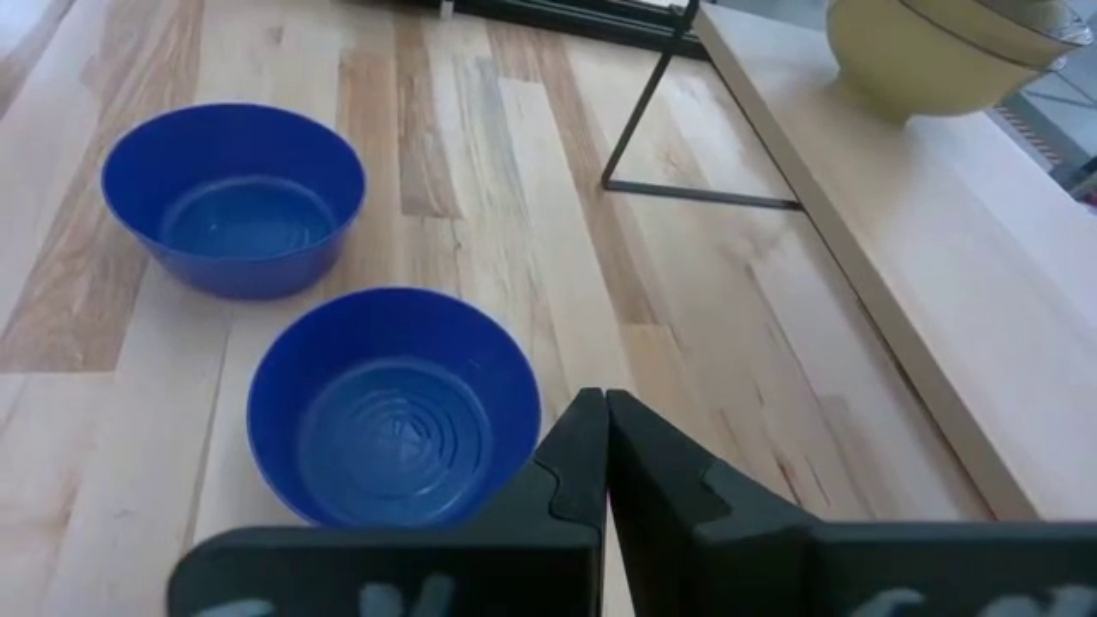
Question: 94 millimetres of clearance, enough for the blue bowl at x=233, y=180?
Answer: No

